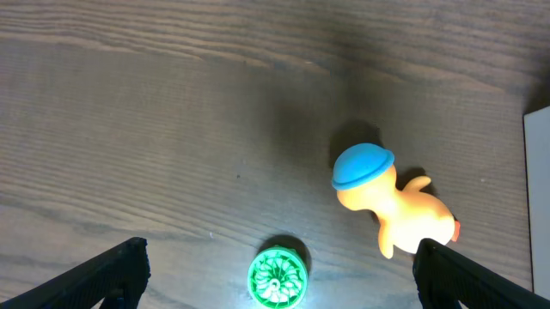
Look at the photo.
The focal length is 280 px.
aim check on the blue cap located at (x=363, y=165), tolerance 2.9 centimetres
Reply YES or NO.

NO

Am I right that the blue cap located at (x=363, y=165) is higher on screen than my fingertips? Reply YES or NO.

YES.

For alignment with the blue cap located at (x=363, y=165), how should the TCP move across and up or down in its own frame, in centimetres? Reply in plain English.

Go 6.6 centimetres right and 2.8 centimetres down.

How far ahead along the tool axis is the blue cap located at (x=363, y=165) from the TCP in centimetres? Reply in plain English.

11.7 centimetres in the pointing direction.

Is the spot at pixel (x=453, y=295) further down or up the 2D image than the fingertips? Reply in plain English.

The spot at pixel (x=453, y=295) is further down in the 2D image.

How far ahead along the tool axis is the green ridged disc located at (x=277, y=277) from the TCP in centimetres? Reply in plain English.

9.2 centimetres in the pointing direction.

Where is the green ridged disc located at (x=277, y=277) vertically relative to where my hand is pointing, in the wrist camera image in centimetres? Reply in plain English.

Offset is 12.1 centimetres down.

